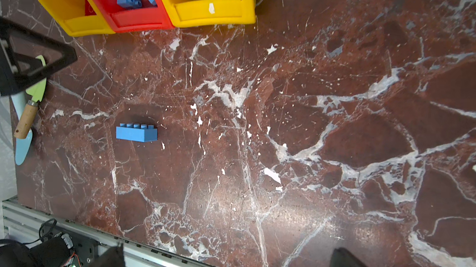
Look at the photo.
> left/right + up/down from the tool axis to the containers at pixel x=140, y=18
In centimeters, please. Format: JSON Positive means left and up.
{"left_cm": 12.0, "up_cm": 9.4}
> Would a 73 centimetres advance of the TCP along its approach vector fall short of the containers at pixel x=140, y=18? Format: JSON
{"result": false}
